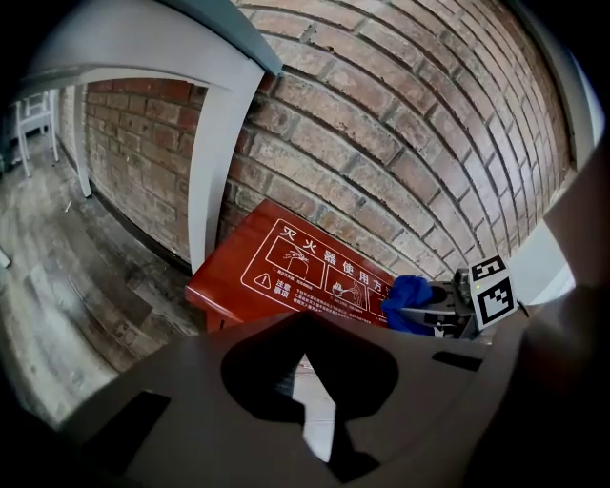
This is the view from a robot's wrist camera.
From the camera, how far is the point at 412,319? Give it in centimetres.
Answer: 18.4 centimetres
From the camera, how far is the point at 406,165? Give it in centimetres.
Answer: 21.6 centimetres
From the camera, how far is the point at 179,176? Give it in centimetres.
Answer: 28.0 centimetres
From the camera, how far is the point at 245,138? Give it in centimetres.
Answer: 22.5 centimetres
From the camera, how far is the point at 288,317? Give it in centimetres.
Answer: 9.2 centimetres
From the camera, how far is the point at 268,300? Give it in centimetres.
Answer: 14.2 centimetres
